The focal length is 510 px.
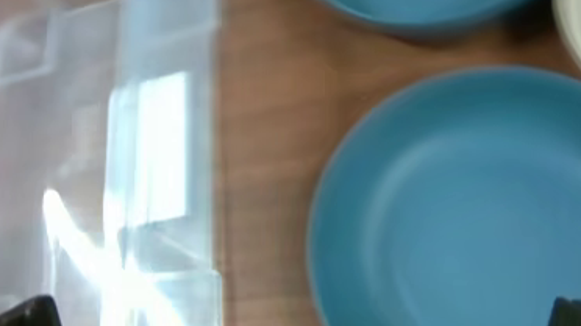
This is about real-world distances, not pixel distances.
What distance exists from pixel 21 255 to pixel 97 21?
221 millimetres

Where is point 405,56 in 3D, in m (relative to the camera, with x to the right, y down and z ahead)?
(0.085, -0.078, 0.367)

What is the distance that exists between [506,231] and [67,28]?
1.414ft

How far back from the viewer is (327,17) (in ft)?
1.315

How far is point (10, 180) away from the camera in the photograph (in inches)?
17.67

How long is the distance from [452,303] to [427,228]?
47 millimetres

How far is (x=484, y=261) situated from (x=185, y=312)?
201 millimetres

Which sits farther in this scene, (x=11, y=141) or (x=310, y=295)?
(x=11, y=141)

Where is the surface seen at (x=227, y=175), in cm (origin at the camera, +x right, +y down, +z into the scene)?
(-4.6, 0.9, 38.2)

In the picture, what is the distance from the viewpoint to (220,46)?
0.427 m

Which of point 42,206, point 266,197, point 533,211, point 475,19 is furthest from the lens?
point 42,206

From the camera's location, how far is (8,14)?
514mm

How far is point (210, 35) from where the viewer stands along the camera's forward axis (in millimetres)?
432

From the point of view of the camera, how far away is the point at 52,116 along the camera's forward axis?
1.502 ft

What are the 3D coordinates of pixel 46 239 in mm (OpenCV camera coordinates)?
(-194, 60, 416)

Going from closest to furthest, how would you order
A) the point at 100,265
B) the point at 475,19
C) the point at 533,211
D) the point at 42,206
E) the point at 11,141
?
the point at 533,211 < the point at 475,19 < the point at 100,265 < the point at 42,206 < the point at 11,141

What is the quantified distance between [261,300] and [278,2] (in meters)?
0.241

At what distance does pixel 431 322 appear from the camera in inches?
11.89

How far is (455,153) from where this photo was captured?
0.325 metres

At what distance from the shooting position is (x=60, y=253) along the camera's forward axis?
1.335 ft

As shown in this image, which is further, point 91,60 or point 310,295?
point 91,60

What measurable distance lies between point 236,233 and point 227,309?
5.2cm

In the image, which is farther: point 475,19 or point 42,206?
point 42,206
